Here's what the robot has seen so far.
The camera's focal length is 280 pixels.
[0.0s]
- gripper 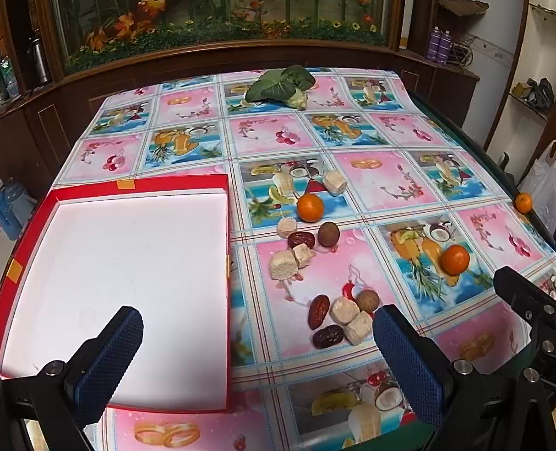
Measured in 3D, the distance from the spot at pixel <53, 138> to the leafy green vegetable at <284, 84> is 134.4cm.
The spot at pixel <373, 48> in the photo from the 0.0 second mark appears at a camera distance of 121.2cm.
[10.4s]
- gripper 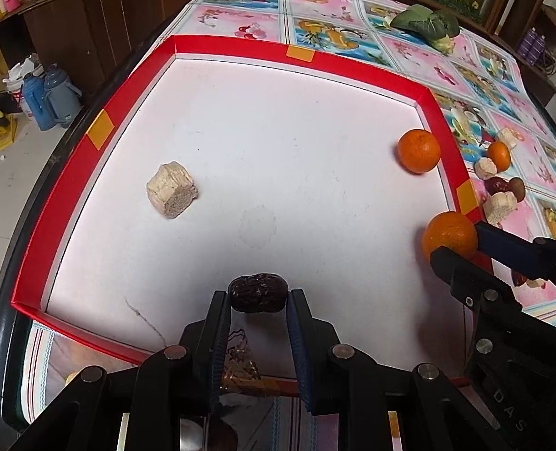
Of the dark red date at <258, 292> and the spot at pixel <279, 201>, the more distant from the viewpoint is the spot at pixel <279, 201>.
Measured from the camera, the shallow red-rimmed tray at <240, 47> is 22.3cm away.
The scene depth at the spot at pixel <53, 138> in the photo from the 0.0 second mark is 108.6cm.
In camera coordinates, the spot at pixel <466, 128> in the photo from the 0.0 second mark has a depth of 149.1cm.
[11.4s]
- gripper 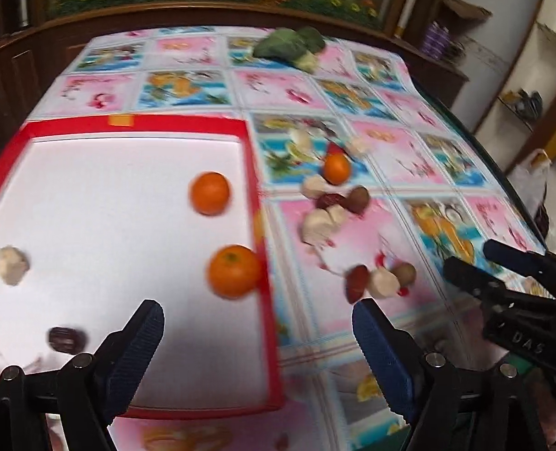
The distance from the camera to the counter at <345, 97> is 43.6cm.
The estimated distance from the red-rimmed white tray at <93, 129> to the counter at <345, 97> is 38.6cm.
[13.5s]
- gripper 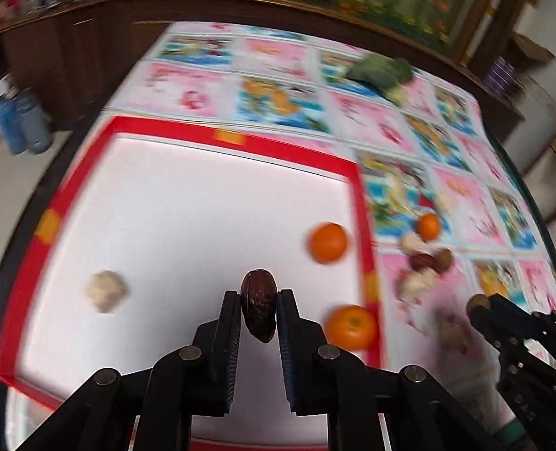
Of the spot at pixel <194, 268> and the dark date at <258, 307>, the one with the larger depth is the spot at pixel <194, 268>.
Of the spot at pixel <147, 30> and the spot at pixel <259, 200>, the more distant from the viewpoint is the spot at pixel <147, 30>.
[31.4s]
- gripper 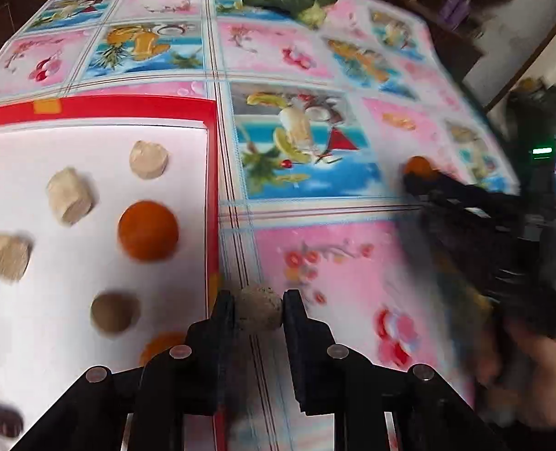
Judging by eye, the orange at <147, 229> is 12.1cm from the camera.
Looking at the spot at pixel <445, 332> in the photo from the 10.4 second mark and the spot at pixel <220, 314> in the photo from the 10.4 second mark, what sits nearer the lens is the spot at pixel <220, 314> in the photo from the 10.4 second mark.
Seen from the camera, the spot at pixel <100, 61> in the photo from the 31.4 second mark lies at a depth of 19.8cm.
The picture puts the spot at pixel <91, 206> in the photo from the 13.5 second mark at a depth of 20.8cm.
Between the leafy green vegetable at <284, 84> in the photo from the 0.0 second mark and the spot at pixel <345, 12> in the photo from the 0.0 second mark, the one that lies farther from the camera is the spot at pixel <345, 12> in the photo from the 0.0 second mark.
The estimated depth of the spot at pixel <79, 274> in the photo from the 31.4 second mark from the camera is 12.0cm.
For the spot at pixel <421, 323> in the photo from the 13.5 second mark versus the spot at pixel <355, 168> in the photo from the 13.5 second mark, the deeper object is the spot at pixel <355, 168> in the photo from the 13.5 second mark.
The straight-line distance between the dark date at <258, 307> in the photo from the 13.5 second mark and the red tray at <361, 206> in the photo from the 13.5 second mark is 17.8cm.
